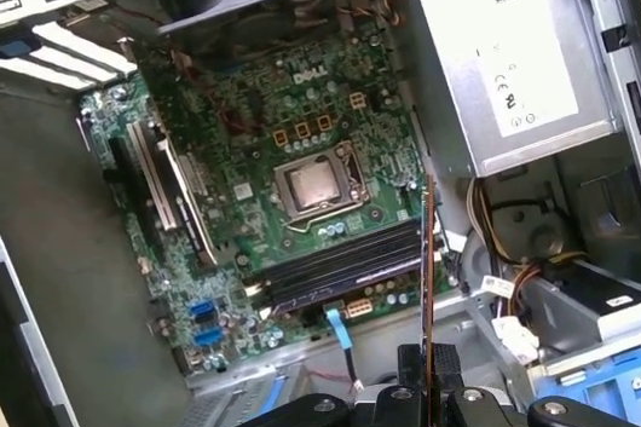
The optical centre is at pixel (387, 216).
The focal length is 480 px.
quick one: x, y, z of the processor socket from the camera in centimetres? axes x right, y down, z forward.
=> (-5.5, -2.4, 38.3)
